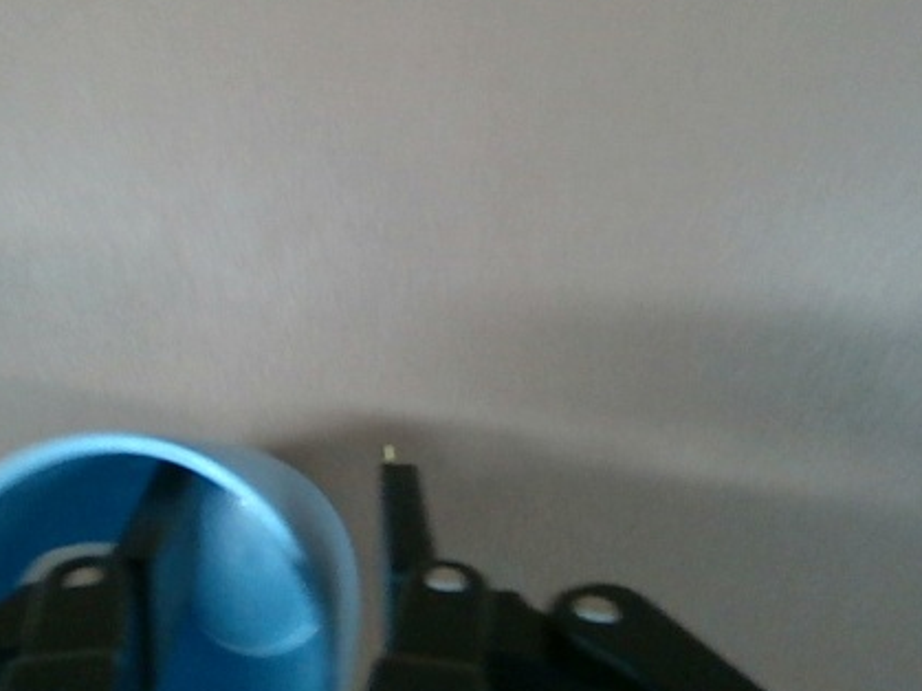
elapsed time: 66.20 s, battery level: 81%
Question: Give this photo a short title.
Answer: Gripper at the rim of a cup

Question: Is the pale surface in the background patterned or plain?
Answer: It is plain, with no printed pattern, only soft patches of light and shadow.

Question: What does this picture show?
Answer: A black gripper has one finger inside a blue cup-like container and the other outside it, against a plain greyish surface.

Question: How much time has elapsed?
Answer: 66.20 s

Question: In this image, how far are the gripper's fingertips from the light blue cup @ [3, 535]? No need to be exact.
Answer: 64 millimeters

